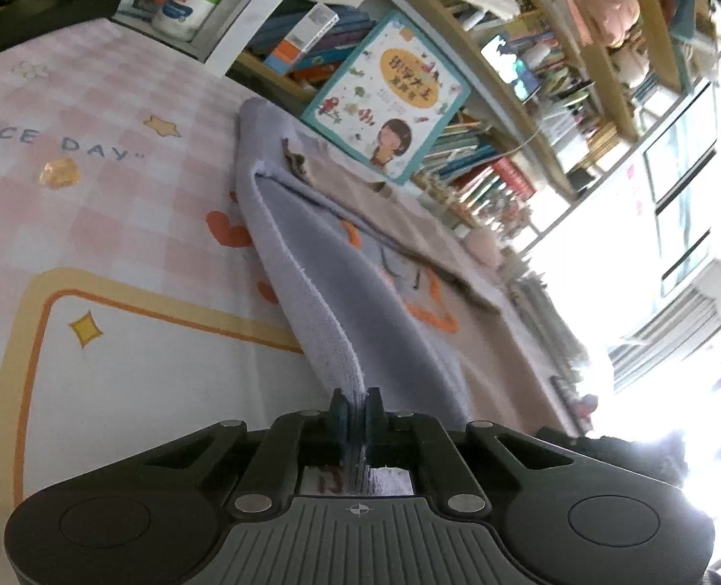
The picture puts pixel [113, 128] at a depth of 19.6 cm.
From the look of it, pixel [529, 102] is 68.2 cm from the camera.
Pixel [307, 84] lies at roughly 57.1 cm from the camera.
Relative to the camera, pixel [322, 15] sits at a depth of 46.9 cm.
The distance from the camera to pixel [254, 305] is 19.4 cm.
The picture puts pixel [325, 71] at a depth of 59.4 cm.
